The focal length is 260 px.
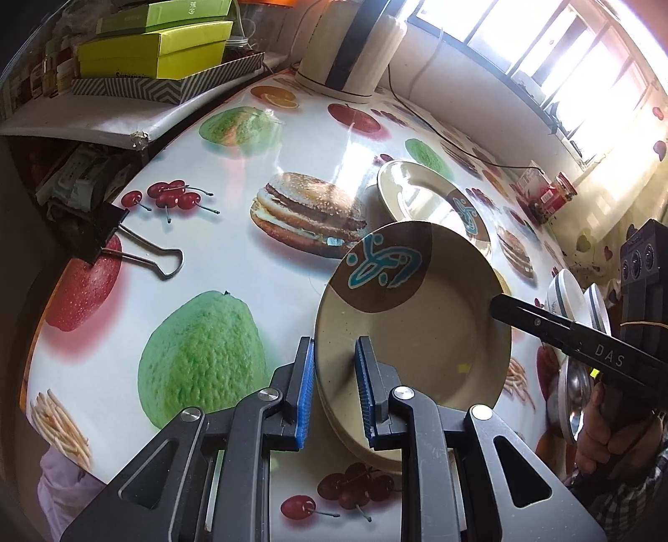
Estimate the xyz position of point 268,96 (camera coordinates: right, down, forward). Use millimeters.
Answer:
(-86, -247, 274)

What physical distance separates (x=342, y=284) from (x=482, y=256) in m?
0.109

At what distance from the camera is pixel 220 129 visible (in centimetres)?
21.2

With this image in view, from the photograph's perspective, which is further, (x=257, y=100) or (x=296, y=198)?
(x=257, y=100)

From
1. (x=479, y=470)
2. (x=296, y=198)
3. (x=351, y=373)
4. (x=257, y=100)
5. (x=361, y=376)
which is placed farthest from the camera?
(x=257, y=100)

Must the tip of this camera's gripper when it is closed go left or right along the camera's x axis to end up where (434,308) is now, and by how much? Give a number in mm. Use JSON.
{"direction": "right", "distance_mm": 67}

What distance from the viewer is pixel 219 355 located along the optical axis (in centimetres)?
12.8

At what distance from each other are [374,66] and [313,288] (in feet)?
1.233

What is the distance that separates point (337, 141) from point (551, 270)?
0.446 m

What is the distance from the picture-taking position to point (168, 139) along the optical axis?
9.13 inches

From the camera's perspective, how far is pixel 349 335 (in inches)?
5.11

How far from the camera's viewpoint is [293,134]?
0.245 m

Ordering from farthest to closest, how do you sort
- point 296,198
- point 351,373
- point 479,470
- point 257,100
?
point 257,100
point 296,198
point 351,373
point 479,470

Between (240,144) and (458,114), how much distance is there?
0.591 metres

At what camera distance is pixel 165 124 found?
20.7 centimetres

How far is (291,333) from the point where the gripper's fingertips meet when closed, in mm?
30

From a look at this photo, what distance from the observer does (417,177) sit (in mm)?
262

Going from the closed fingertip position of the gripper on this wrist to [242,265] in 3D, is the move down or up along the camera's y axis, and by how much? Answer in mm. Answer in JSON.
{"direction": "up", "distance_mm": 44}

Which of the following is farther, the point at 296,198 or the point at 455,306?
the point at 296,198

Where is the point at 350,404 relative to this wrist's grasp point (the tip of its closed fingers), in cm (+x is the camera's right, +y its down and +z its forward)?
(0.9, 2.6, -1.7)

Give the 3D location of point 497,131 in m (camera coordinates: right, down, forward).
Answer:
(0.449, -0.403, 0.505)

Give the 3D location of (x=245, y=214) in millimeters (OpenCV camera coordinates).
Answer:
(-64, -48, 178)

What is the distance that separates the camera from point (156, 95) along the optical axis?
0.672ft

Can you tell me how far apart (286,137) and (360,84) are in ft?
0.691

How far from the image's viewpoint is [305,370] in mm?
95

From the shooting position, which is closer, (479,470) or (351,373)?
(479,470)

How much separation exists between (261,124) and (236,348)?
0.772 ft
